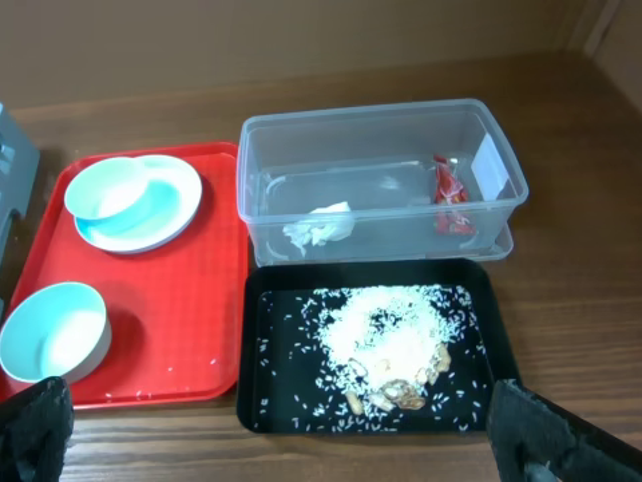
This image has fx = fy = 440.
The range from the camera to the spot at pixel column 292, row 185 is 24.5in.
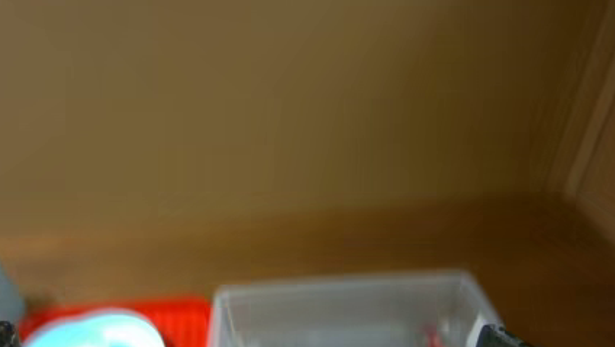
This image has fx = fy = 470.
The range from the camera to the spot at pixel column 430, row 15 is 26.7in.
